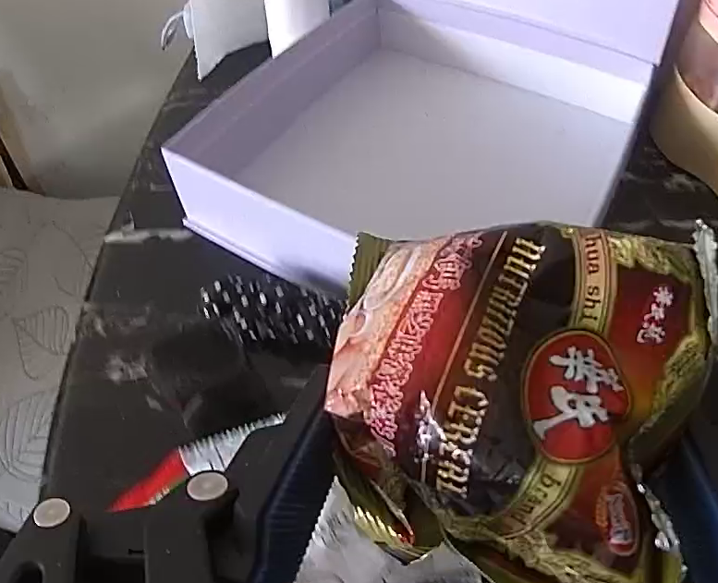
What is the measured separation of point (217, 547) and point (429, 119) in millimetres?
347

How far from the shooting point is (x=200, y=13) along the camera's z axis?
15.40 inches

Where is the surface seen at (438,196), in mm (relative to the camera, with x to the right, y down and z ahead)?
(47, -57, 336)

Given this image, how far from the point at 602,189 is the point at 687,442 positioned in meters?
0.274

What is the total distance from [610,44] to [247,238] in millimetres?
265

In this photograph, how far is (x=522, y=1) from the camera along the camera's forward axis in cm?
34.5

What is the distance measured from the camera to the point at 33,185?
0.889 m

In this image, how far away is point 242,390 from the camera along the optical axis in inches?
9.68

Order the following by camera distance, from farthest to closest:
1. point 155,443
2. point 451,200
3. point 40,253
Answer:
1. point 40,253
2. point 451,200
3. point 155,443

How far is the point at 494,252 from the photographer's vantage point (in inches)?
3.88

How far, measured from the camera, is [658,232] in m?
0.308

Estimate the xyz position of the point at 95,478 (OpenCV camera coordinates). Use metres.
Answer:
(-0.138, 0.096, 0.257)

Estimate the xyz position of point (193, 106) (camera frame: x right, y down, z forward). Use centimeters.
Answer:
(-13.6, -13.9, 42.0)

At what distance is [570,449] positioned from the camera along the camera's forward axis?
7.8 cm

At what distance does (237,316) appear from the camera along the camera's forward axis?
283mm

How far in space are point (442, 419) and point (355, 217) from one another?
25.5 cm

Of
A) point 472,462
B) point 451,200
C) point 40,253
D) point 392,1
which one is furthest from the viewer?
point 40,253

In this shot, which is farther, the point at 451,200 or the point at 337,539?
the point at 451,200

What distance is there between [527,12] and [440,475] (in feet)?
1.171

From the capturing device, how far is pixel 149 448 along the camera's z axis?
26.5 centimetres

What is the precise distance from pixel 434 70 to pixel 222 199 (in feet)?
0.700

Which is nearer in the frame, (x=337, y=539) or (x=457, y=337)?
(x=457, y=337)

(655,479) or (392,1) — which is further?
(392,1)
